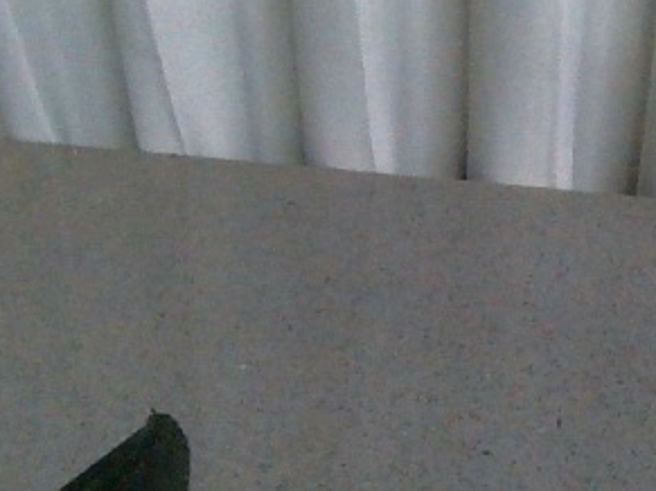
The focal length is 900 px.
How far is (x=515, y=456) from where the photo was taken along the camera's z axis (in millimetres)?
440

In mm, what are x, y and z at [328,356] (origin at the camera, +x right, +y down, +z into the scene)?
(1, 65, 526)

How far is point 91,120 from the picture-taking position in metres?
0.81

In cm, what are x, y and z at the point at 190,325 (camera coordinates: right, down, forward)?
(-8.2, 4.9, 56.4)

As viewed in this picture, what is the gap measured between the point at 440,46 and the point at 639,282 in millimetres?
243

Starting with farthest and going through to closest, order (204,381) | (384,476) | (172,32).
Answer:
(172,32)
(204,381)
(384,476)

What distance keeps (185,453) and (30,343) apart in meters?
0.48

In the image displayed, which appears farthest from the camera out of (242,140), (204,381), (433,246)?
(242,140)

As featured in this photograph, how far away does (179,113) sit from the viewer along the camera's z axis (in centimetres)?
74.3

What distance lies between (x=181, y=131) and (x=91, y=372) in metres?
0.28

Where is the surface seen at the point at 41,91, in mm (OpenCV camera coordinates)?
(-236, -129, 794)

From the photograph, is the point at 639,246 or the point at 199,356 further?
the point at 639,246

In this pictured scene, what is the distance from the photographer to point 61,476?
17.84 inches

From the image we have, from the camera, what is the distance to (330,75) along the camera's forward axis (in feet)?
2.29

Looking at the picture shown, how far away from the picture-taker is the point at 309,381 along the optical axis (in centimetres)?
50.5

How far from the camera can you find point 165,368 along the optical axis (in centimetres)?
52.6

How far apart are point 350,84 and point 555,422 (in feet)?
1.10

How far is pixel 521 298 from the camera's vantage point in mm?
566

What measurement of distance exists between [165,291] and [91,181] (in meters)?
0.20

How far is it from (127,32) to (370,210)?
0.23 m

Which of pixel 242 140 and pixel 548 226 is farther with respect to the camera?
pixel 242 140

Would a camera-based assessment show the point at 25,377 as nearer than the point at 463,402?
No

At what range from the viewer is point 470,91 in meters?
0.69
